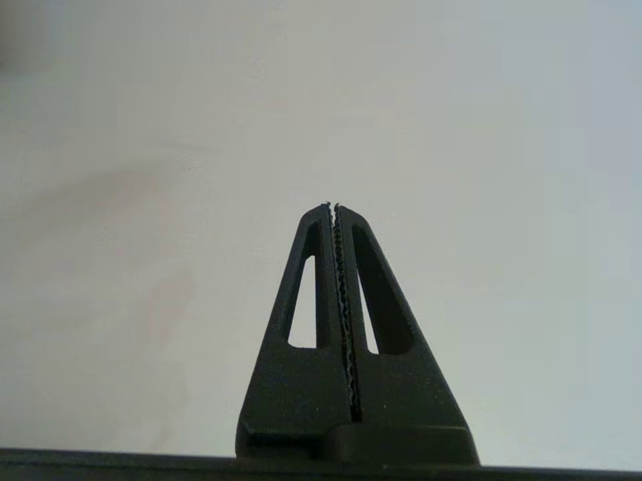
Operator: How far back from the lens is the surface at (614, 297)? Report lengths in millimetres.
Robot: Around 217 millimeters
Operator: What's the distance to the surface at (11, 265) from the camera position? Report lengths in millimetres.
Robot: Around 222 millimeters
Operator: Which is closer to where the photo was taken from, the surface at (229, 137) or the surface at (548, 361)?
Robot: The surface at (229, 137)
